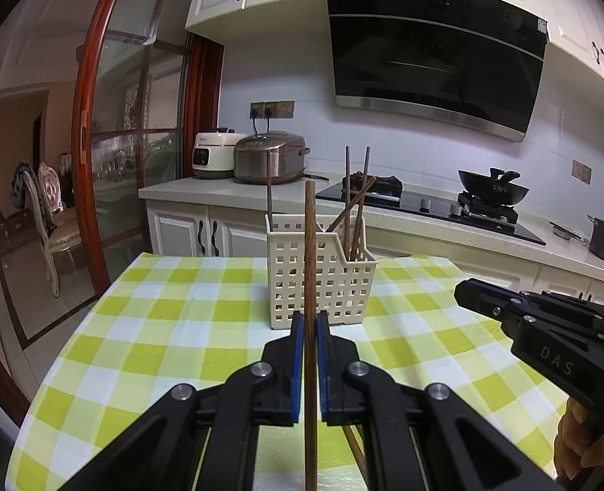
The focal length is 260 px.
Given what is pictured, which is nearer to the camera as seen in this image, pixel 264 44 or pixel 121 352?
pixel 121 352

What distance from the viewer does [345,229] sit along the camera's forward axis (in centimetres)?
38.9

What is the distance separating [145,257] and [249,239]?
0.373 meters

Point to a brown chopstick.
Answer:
(309, 240)

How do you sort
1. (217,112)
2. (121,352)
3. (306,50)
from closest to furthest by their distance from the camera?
(121,352) < (306,50) < (217,112)

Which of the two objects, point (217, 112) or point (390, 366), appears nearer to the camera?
point (390, 366)

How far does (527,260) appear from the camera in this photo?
0.540 m

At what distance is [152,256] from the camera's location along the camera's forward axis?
547 mm

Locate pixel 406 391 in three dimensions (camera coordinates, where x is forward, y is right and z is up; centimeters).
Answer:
(6.9, 3.4, -4.7)

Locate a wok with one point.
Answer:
(491, 186)

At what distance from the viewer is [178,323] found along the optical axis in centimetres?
34.5

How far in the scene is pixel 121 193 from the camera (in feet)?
3.293

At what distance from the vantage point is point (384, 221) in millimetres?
653

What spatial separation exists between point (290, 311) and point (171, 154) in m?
1.352

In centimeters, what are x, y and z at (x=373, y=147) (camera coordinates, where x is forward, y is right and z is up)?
(113.9, 33.7, 47.3)

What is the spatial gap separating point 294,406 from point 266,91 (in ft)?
4.775

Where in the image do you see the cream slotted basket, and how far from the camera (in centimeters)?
[324, 286], 33.7 centimeters

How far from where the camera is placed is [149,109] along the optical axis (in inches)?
40.24

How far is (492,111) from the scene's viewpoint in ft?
2.505

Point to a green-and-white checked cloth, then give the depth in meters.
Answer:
(165,315), 0.357 meters

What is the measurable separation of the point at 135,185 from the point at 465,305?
1.380 meters
